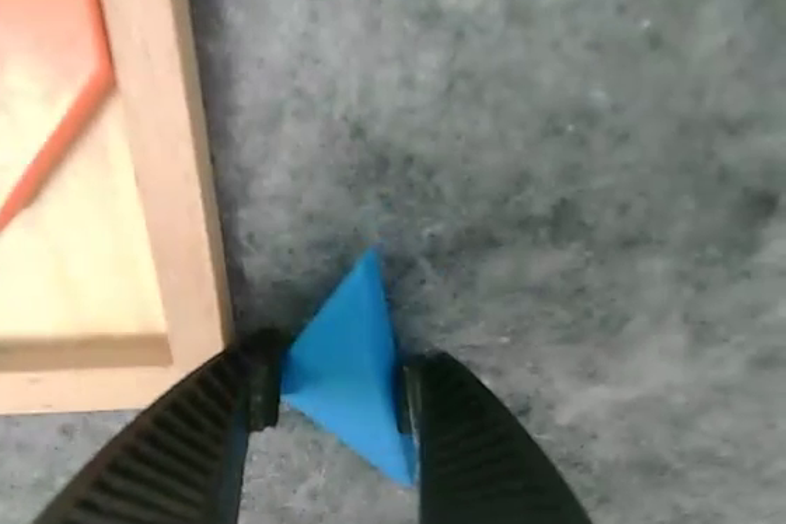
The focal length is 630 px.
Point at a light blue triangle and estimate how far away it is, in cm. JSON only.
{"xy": [352, 356], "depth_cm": 11.3}
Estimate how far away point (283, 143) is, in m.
0.11
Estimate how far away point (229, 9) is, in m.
0.10
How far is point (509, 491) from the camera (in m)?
0.09
